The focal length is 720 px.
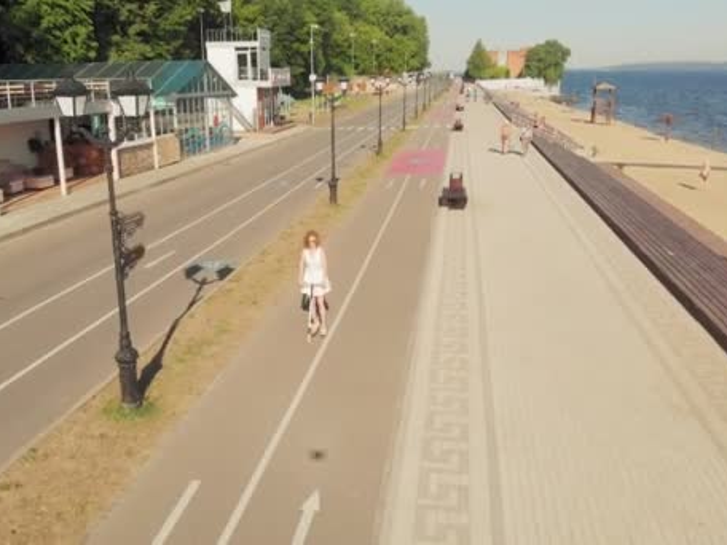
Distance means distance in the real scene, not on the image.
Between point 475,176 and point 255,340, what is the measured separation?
21596mm

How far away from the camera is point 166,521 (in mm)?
7872

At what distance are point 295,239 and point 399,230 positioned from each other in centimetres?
330

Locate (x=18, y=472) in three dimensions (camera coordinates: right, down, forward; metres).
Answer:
(-4.33, 2.51, 8.77)

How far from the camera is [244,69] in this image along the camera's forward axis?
5548cm

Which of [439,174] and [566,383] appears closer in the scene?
[566,383]

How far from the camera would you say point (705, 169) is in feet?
115

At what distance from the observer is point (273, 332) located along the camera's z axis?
44.5 feet

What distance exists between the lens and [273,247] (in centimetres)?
2022

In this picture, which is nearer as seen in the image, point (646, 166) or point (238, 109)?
point (646, 166)

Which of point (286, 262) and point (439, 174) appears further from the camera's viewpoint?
point (439, 174)

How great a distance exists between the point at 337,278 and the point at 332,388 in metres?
6.17

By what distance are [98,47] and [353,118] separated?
25286mm

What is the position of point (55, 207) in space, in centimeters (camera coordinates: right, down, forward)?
(-1120, -235, 2548)

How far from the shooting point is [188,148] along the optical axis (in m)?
39.9

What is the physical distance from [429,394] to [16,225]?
1713 centimetres

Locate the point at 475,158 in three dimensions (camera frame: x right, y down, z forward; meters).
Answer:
(5.97, -6.09, 38.95)

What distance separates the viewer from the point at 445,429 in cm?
993

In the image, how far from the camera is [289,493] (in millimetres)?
8414

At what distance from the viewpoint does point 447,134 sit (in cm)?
5271

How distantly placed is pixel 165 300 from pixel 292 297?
284 cm

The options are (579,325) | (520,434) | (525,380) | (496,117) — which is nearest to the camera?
(520,434)

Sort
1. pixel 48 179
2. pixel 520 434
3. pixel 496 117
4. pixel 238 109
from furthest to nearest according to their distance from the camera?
pixel 496 117
pixel 238 109
pixel 48 179
pixel 520 434
